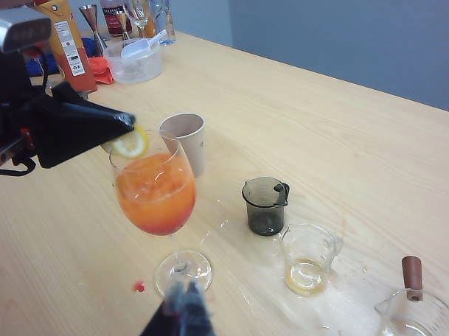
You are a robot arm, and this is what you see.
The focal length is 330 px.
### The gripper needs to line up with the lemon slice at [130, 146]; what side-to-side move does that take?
79 mm to the left.

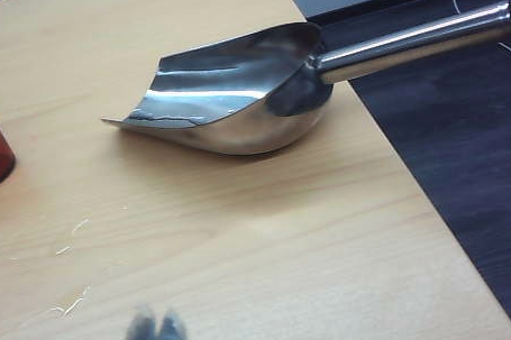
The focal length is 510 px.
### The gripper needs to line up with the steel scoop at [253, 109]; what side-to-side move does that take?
31 mm to the right.

